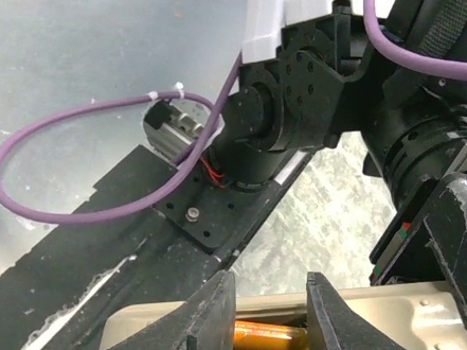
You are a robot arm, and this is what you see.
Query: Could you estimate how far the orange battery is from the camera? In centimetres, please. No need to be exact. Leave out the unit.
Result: 14
